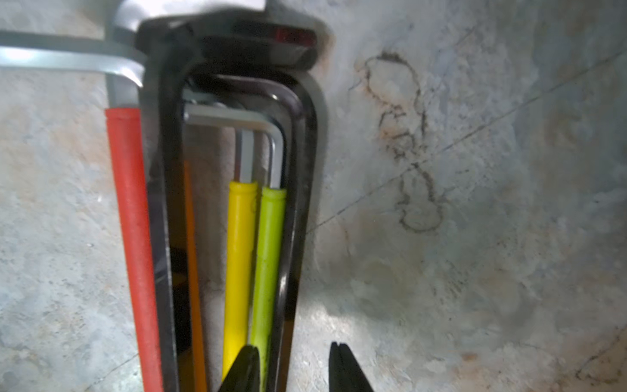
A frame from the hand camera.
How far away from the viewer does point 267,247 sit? It's about 96 mm away.
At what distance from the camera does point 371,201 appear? Point 371,201 sits about 101 mm away.
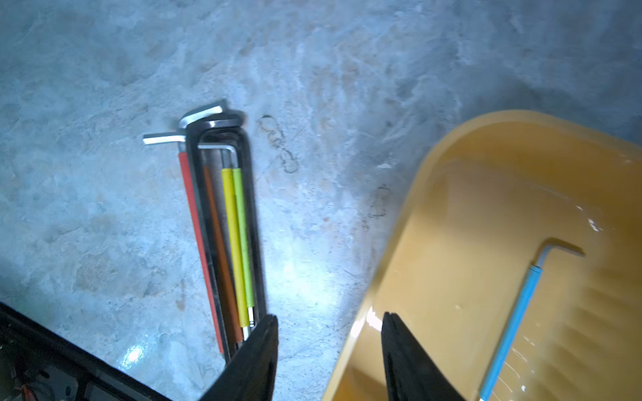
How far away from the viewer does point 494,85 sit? It's about 177 mm away.
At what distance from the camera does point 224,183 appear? Point 224,183 sits about 208 mm away.
